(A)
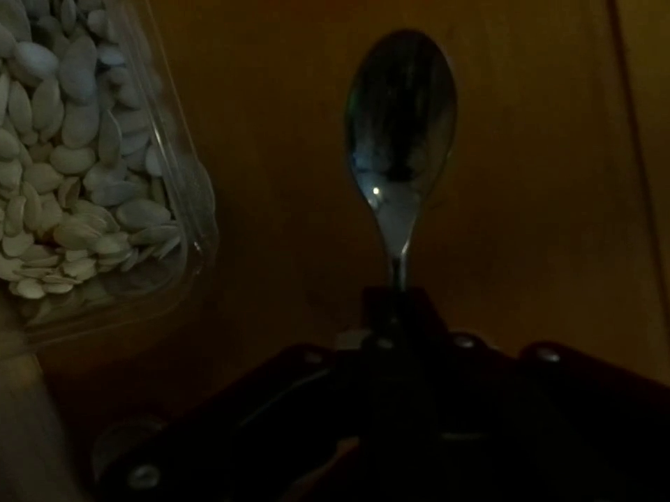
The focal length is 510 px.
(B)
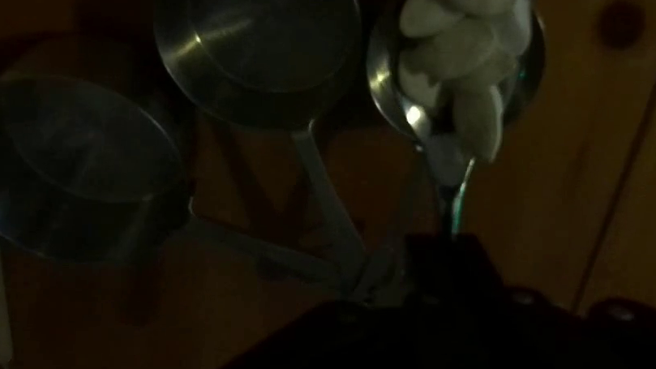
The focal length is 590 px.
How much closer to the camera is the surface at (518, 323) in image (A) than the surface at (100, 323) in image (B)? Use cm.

8.3

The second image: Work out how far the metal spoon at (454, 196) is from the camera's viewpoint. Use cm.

15.4

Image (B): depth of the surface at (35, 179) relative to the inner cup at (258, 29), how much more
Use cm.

4.2

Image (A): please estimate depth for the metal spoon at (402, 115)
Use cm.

16.1

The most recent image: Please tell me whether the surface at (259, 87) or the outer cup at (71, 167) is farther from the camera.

outer cup at (71, 167)

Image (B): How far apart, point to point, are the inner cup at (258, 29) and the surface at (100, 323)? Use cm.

19.8

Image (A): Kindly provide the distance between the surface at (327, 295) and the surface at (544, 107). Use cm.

12.5

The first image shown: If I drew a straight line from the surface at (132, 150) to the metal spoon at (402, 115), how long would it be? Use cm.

11.3

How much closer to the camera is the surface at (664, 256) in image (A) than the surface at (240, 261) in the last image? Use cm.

6.3

